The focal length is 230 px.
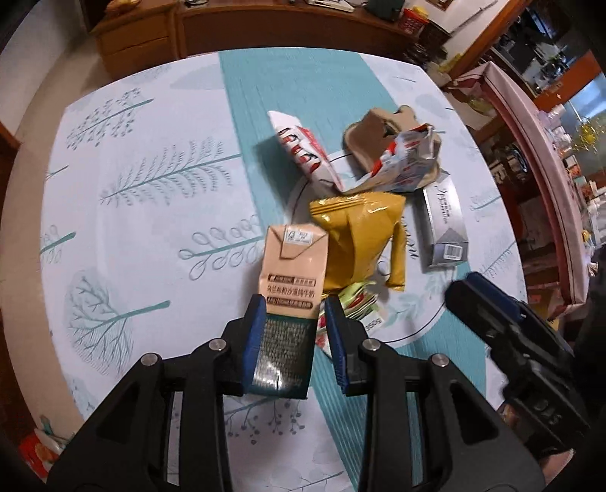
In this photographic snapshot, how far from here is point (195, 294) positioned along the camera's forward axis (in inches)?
6.20

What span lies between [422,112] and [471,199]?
0.146 m

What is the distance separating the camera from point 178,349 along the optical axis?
0.472ft

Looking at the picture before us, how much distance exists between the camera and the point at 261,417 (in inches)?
5.63

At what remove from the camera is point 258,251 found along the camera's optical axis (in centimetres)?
17.6

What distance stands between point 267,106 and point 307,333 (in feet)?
0.699

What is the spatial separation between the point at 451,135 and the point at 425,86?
114 millimetres

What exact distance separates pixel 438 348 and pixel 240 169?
0.261m

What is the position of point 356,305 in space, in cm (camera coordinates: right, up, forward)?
(4.6, -5.3, 17.4)

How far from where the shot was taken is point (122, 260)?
0.487 ft

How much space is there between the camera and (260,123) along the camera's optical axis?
0.673 feet

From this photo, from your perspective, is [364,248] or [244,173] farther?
[244,173]

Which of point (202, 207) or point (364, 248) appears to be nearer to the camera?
point (364, 248)

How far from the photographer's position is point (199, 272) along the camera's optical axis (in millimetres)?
162

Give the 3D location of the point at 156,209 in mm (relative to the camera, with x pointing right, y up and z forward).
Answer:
(-115, 24, 165)

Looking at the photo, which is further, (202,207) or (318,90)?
(318,90)

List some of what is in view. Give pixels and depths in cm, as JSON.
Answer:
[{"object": "crumpled mustard-yellow foil wrapper", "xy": [360, 235], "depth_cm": 14.1}, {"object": "barcode", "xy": [453, 252], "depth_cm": 19.8}, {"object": "brown moulded-pulp egg tray", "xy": [374, 132], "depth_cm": 19.0}]

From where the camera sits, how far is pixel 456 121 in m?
0.302
